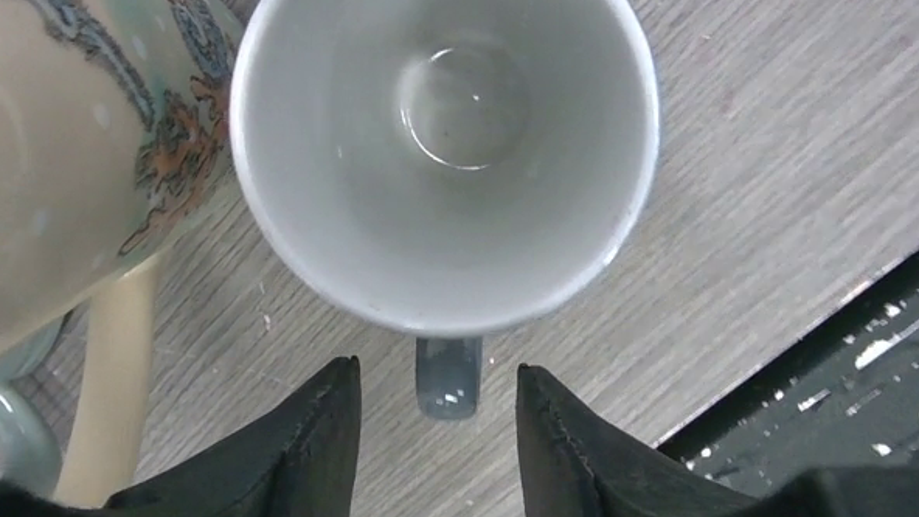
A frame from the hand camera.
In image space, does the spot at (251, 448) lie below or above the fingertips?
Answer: Below
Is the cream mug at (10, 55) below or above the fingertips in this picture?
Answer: Above
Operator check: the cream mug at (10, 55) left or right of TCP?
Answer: Left
